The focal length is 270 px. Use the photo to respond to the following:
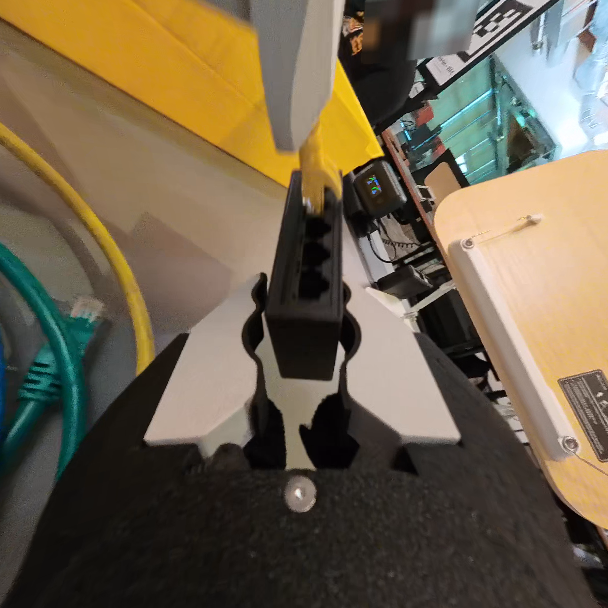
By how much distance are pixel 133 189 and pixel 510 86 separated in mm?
6749

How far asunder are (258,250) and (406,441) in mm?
192

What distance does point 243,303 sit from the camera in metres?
0.11

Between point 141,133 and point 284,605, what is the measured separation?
0.23 m

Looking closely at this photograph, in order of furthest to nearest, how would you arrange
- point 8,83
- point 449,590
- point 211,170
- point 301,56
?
point 211,170 > point 8,83 > point 301,56 > point 449,590

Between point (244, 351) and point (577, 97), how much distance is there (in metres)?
6.04

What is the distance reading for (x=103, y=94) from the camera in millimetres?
167

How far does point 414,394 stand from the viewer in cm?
7.2

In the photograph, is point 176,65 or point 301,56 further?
point 176,65

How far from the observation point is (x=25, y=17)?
0.445 feet

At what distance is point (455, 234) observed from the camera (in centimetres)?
30.6

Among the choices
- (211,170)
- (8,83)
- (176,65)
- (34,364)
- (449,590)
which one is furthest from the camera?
(211,170)

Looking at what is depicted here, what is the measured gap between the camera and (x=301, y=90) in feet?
0.23

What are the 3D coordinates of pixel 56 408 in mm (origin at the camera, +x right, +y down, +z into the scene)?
(-86, 36, 95)

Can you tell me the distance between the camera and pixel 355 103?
0.32 meters

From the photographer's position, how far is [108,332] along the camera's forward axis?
0.386ft

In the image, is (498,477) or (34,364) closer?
(498,477)

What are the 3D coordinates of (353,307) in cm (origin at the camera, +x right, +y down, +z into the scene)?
(1.9, 0.1, 10.6)

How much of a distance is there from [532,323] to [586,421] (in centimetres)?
9.2

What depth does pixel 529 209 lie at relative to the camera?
30.2 cm

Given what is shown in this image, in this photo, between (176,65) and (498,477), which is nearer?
(498,477)

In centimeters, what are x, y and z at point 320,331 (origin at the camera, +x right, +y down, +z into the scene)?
(0.6, 0.9, 9.2)

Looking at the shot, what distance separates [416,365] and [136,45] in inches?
8.78
